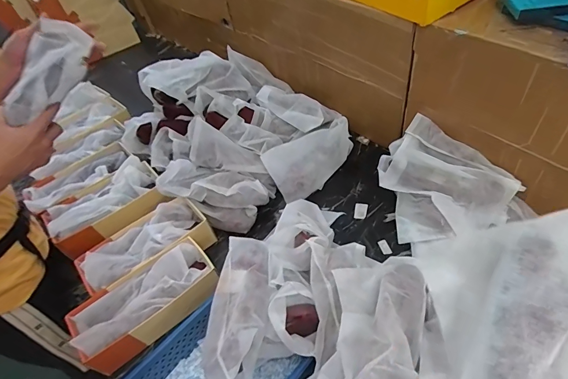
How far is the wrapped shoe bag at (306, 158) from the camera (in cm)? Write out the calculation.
Edges: (273, 180), (352, 141)
Actual span: about 24.5 cm
Apparent span = sqrt((352 - 273)^2 + (180 - 141)^2) = 88 px
Focal length: about 340 px
Depth = focal length * actual span / apparent span = 340 * 24.5 / 88 = 94.7 cm
